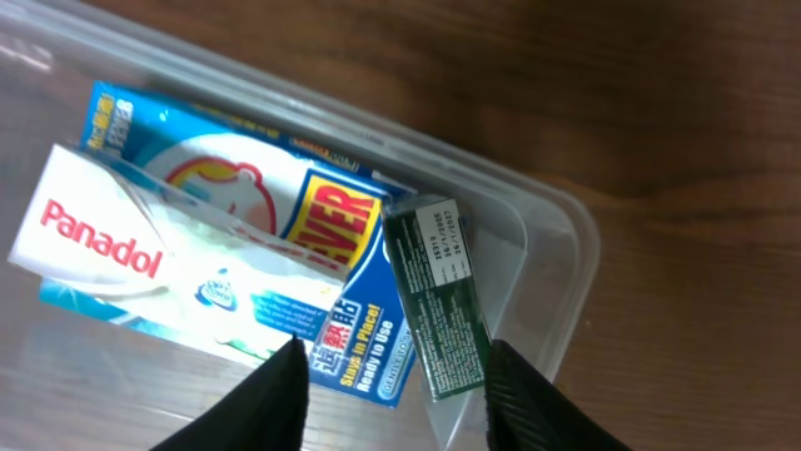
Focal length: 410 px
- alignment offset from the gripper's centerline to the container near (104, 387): left: 16.0 cm / down: 10.1 cm
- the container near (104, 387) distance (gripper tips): 20.9 cm
